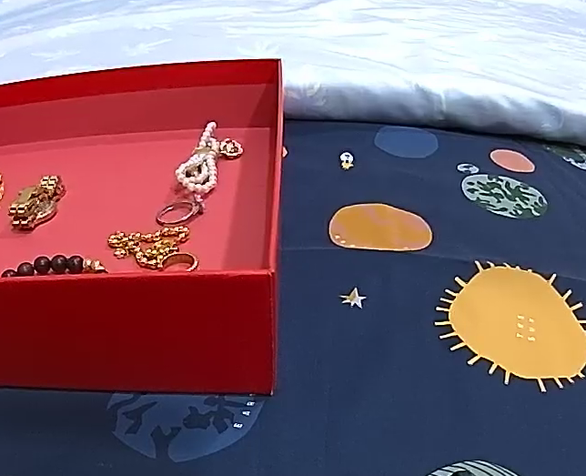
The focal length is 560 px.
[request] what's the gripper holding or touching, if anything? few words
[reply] Nothing visible; gripper not in view
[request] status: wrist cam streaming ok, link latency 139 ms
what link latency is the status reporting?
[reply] The link latency is 139 ms.
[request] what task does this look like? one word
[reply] Sorting
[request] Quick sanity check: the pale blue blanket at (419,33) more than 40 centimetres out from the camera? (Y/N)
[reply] Y
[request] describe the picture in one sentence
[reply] An open red box with several pieces of jewelry in it sits on a navy space-print sheet, with a pale blue-white cloth behind.
